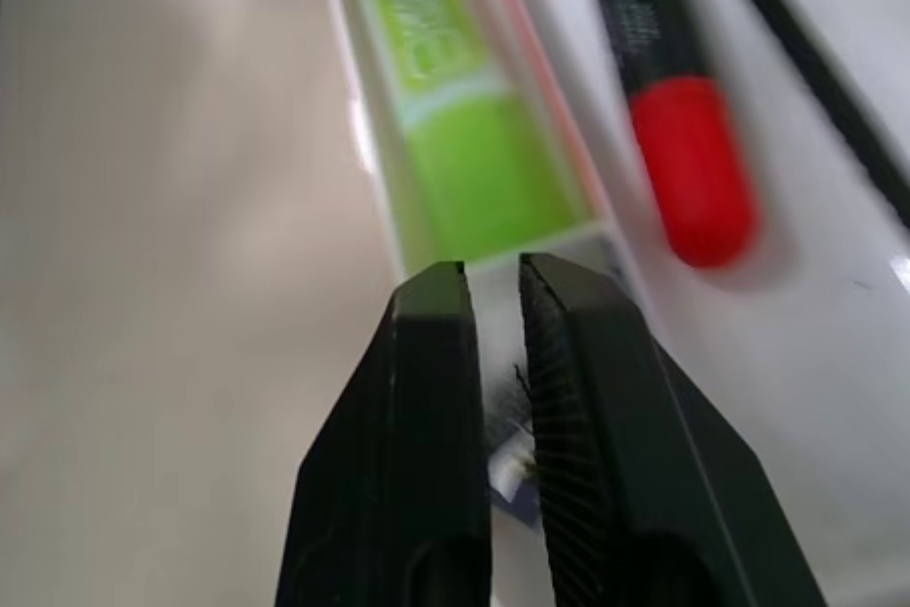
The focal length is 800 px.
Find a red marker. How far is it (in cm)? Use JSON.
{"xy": [706, 201], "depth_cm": 12.5}
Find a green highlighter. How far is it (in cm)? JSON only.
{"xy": [497, 191], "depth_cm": 13.5}
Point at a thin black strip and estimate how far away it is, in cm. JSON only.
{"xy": [804, 51], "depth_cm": 14.1}
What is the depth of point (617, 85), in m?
0.15
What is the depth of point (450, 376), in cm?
7.1
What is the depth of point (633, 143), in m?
0.14
